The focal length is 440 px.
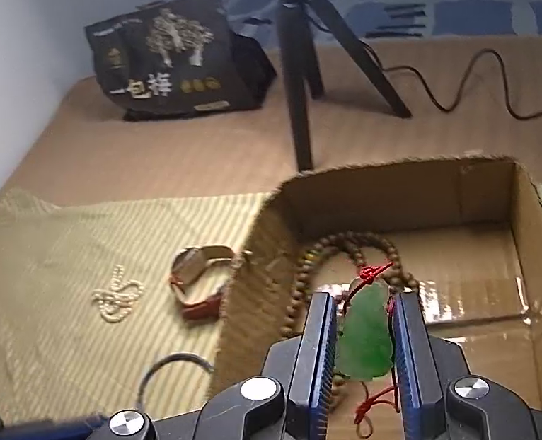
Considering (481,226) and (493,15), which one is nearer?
(481,226)

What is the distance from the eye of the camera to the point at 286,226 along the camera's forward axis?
29.5 centimetres

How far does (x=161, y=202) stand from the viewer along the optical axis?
42.2 centimetres

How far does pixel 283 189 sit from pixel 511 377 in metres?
0.18

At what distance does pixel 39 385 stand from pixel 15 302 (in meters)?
0.12

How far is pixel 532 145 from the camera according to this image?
1.001 feet

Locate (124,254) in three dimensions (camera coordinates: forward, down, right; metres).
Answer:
(0.396, 0.033, -0.140)

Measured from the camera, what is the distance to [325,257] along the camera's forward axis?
0.975 ft

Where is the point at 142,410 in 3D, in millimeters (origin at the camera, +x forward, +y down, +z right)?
(283, 135, -97)

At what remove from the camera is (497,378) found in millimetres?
205

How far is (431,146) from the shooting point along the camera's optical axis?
0.35 metres

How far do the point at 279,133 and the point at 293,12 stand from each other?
0.14 meters

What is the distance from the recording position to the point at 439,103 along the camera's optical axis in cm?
37.8

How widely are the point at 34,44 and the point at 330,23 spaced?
57.4cm

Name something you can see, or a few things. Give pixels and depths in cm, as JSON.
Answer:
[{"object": "green pendant", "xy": [366, 339], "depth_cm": 11.5}]

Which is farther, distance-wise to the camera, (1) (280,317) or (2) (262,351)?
(1) (280,317)

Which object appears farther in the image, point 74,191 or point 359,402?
point 74,191

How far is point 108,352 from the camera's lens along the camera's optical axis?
328mm
